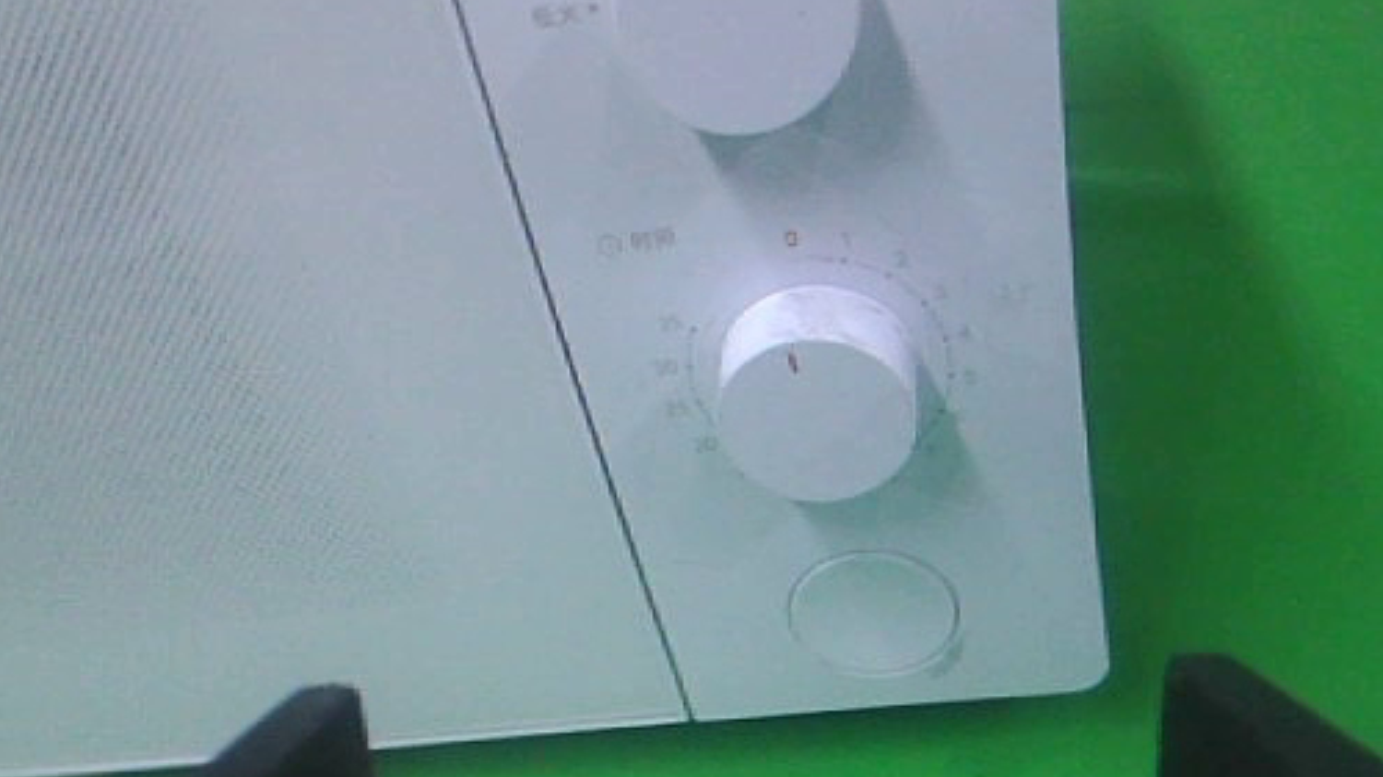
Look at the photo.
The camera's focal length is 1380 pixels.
How wide do my fingers need to spread to hold the round button near column 872, row 618? 35 mm
Distance of the microwave near column 192, row 288 relative to the round button near column 872, row 618? 147 mm
I want the one farther from the camera, the microwave near column 192, row 288 or the round button near column 872, row 618. the round button
